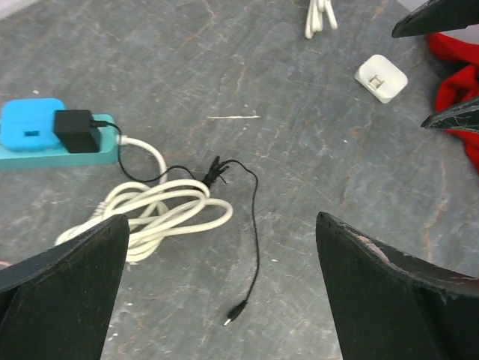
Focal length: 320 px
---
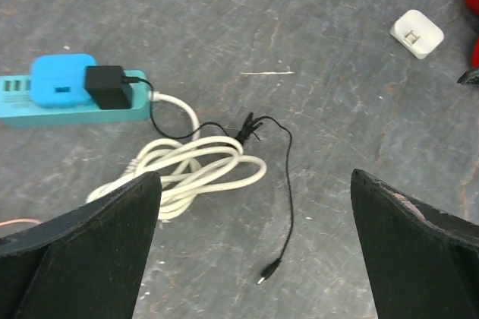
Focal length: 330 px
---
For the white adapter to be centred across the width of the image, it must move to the left.
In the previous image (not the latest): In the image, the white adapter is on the right.
